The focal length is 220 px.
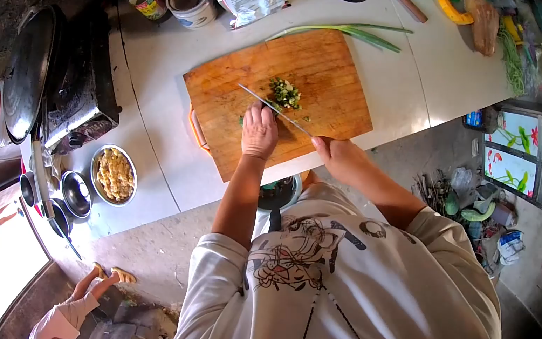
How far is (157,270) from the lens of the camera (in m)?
1.434

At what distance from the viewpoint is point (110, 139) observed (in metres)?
0.454

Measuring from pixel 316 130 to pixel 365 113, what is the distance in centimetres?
13.8

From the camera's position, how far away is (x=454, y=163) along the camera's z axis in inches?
53.33

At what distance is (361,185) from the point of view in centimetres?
32.1

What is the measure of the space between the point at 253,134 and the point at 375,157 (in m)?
1.177

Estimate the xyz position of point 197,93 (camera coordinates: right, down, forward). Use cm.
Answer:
(-16.7, -17.5, 44.8)

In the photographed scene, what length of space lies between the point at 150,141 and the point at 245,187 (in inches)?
11.60

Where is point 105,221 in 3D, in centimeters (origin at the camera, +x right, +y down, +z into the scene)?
(-54.4, 16.7, 53.4)

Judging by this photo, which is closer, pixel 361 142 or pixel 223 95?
pixel 223 95

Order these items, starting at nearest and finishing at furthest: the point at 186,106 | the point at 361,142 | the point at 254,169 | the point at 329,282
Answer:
the point at 329,282, the point at 254,169, the point at 186,106, the point at 361,142

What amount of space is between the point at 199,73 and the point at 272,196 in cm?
47.5

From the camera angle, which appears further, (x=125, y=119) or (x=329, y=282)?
(x=125, y=119)

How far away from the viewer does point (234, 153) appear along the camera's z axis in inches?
19.41

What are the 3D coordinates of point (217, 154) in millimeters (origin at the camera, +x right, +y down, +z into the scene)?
(-125, -36, 490)

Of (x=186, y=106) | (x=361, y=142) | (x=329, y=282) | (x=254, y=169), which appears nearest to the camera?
(x=329, y=282)

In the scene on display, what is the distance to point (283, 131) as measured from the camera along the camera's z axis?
486 mm

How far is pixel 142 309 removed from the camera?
156.9cm

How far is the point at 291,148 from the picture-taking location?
1.633 feet

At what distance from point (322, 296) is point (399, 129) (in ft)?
1.709

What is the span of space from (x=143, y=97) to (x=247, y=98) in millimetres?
276

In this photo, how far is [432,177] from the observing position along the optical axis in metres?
1.371

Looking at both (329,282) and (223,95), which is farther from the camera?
(223,95)
